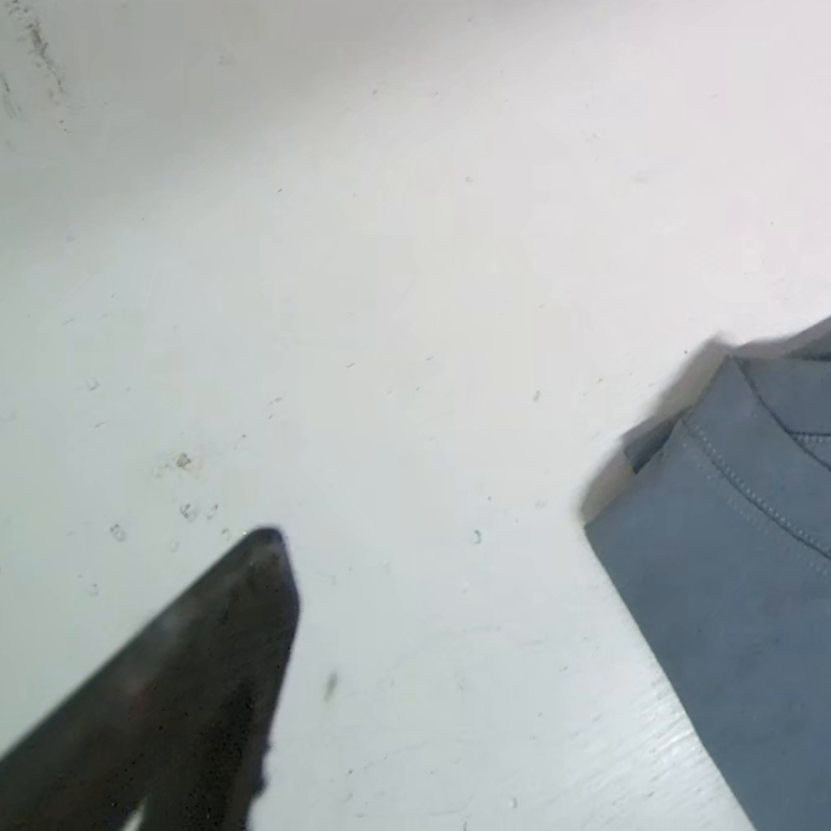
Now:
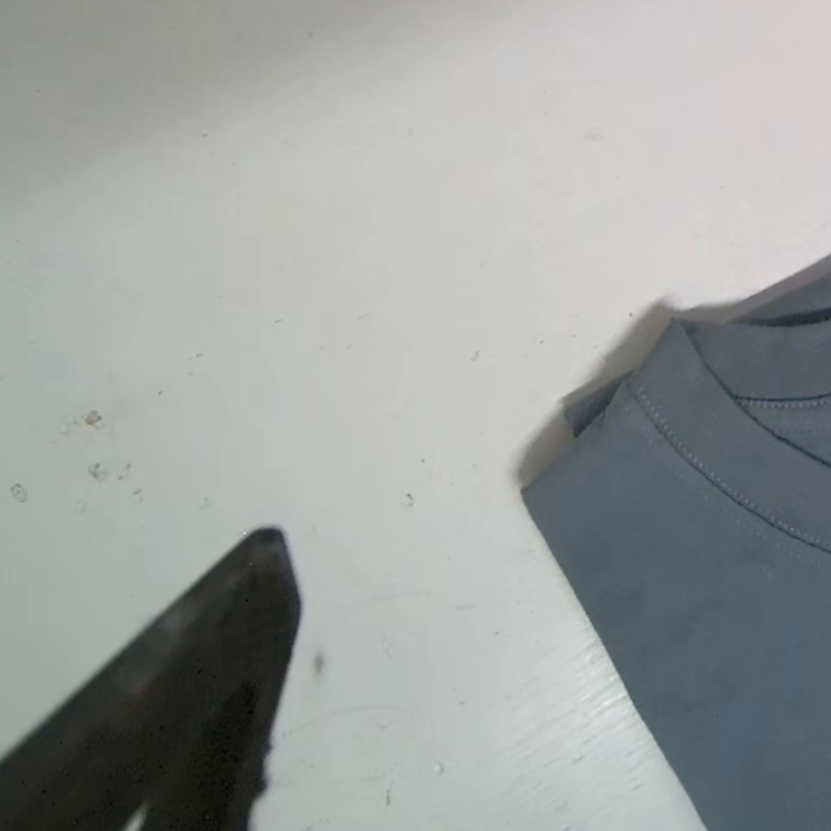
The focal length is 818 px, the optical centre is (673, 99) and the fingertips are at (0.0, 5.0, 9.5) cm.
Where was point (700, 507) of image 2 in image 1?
[760, 542]
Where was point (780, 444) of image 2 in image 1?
out of view
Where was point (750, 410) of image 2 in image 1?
[805, 445]
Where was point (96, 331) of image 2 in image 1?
[184, 378]
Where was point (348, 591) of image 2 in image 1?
[421, 626]
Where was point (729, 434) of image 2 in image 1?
[786, 469]
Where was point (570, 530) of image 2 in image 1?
[633, 566]
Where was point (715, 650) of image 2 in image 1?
[779, 687]
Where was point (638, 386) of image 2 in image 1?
[695, 422]
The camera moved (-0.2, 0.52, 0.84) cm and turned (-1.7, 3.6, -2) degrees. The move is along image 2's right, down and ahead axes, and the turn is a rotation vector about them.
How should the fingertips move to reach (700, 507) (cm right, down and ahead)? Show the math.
In image 1: (760, 542)
Lens distortion: small
Corrected for the turn = (760, 542) rotated by (1.7, -3.6, 2) degrees = (693, 511)
Parallax in x = 693 − 700 = -7 px, too small to triangulate
Depth ≈ 26.0 cm
Right of the camera ≈ 0.9 cm
Down from the camera ≈ 12.1 cm
Offset = (right, down, depth) − fingertips = (0.9, 12.1, 26.0) − (0.0, 5.0, 9.5) = (0.9, 7.1, 16.5) cm
Would closing now pinch that exact spot? no
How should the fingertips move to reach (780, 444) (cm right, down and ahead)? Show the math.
In image 1: out of view, so can't triangulate
Depth ≈ 26.5 cm
Right of the camera ≈ 3.5 cm
Down from the camera ≈ 10.5 cm
Offset = (right, down, depth) − fingertips = (3.5, 10.5, 26.5) − (0.0, 5.0, 9.5) = (3.5, 5.5, 17.0) cm
Would closing now pinch that exact spot? no
